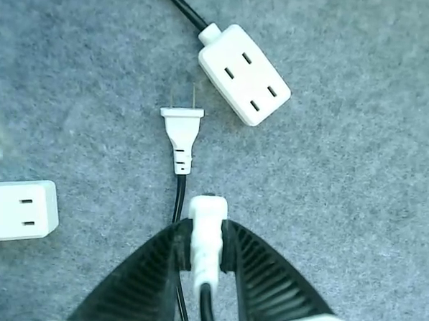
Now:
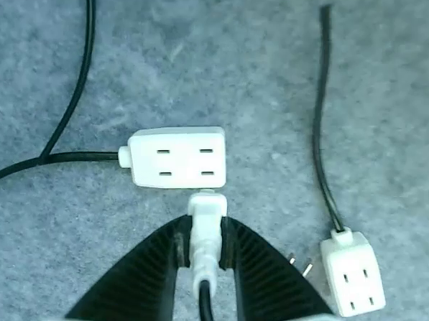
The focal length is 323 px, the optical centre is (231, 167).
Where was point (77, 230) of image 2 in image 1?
out of view
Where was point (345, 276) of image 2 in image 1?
[230, 71]
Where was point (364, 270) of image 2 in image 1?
[245, 54]
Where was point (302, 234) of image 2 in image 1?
[175, 57]
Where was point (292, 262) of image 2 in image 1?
[182, 97]
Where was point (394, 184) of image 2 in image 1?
out of view
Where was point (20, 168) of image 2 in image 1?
out of view
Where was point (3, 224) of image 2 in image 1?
out of view
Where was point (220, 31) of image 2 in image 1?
out of view
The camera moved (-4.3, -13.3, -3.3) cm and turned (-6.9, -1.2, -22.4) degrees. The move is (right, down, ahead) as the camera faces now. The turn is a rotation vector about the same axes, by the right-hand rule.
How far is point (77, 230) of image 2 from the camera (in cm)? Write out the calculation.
Match in image 1: out of view, so can't triangulate
Depth ~ 20.4 cm
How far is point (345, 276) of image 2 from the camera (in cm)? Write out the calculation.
Match in image 1: (230, 71)
Lens distortion: small
Without the rotation = (230, 71) rotated by (6.9, 1.2, 22.4) degrees = (283, 36)
Disparity in y = 36 - 276 = -240 px
Pixels from centre = 36 - 167 = -131 px
Depth = (focal length * move down - pixels from centre * move ahead) / disparity = (323 * (-13.3) - (-131) * (-3.3)) / (-240) = (-4295.9 - 432.3) / (-240) = -4728.2 / (-240) = 19.7 cm
